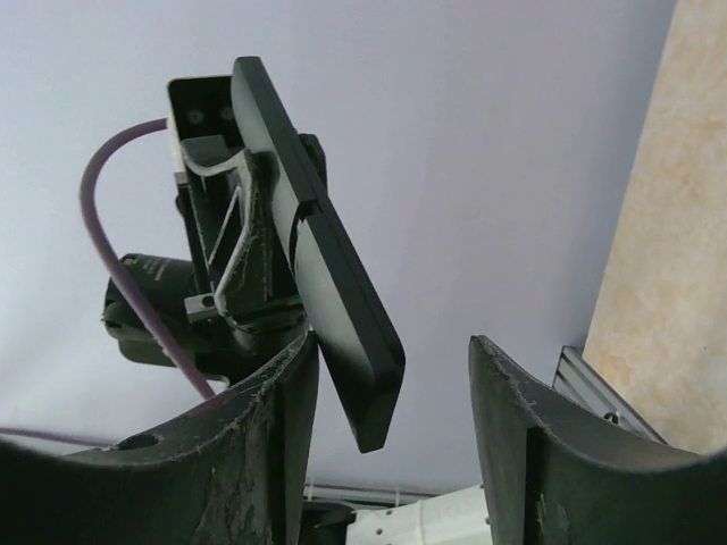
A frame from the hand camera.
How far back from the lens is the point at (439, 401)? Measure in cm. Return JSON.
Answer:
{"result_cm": 76.1}
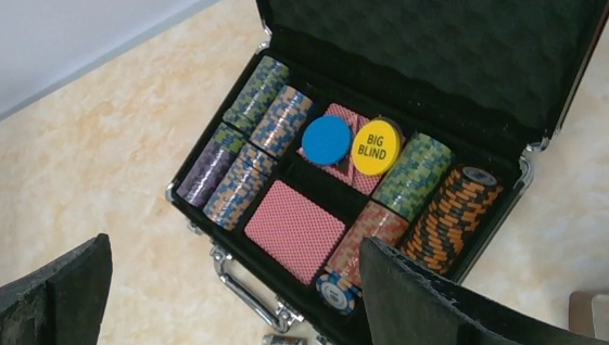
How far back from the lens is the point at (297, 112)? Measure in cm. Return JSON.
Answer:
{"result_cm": 47.0}
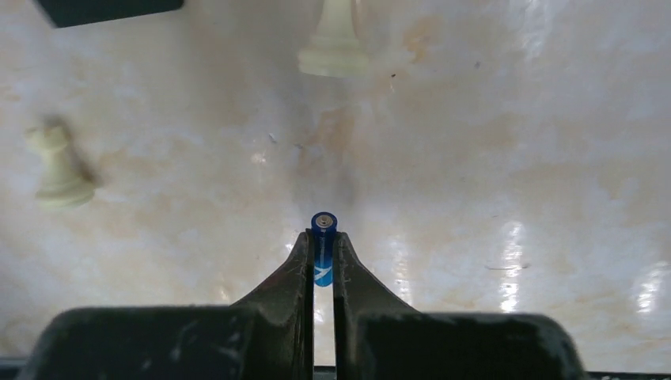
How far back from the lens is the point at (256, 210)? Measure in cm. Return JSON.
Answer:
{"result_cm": 17.6}
